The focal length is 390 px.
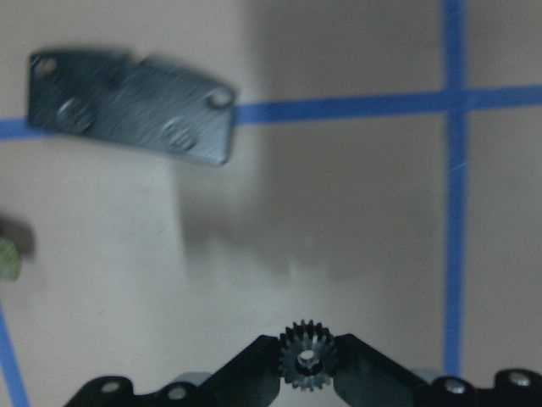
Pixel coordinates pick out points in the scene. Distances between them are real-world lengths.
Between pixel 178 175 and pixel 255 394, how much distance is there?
102 mm

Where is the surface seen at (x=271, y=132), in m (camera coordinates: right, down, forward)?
(-0.001, -0.033, 0.178)

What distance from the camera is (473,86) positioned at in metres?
0.18

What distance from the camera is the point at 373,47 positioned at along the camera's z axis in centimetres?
17.0

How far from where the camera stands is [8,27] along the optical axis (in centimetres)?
16.1

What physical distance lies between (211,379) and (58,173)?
0.13m

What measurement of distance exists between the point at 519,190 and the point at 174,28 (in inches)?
6.94

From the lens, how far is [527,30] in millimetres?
171

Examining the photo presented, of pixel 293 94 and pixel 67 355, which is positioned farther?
pixel 67 355

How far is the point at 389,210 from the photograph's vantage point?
0.621ft

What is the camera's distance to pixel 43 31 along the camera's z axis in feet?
0.54

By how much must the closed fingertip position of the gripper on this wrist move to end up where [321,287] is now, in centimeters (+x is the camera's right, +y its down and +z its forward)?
(1.2, -1.6, 3.8)

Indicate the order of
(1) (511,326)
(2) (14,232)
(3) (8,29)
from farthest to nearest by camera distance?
(1) (511,326), (2) (14,232), (3) (8,29)

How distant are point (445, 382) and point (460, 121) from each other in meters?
0.12

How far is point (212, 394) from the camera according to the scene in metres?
0.10

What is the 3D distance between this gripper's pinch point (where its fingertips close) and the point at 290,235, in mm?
52

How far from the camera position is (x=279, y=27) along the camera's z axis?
0.17m

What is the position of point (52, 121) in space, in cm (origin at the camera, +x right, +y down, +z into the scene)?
(-9.7, -3.7, 17.3)

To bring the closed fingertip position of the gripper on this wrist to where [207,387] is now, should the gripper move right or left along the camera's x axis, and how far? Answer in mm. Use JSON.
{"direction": "left", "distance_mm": 30}

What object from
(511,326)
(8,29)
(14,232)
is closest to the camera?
(8,29)

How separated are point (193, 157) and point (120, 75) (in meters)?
0.05

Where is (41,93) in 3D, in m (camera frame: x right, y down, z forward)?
(-0.101, -0.048, 0.170)

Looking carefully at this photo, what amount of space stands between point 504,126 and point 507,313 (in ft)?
0.32

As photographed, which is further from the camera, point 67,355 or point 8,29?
point 67,355

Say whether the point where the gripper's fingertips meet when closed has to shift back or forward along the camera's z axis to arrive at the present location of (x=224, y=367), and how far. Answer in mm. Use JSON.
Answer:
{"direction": "back", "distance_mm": 46}

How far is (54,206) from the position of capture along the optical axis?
0.19 meters

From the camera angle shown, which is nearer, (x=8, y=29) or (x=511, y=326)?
(x=8, y=29)
